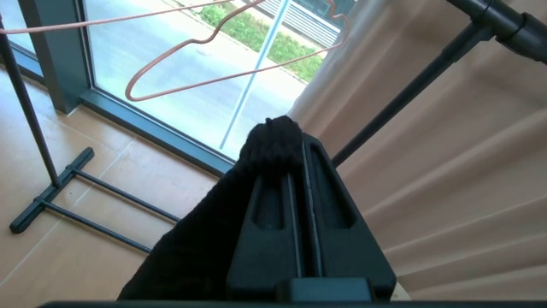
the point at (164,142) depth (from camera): 53.0 inches
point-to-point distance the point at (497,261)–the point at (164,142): 55.1 inches
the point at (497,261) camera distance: 35.1 inches
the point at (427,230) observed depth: 35.4 inches
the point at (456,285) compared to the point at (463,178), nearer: the point at (463,178)
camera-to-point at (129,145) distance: 51.5 inches
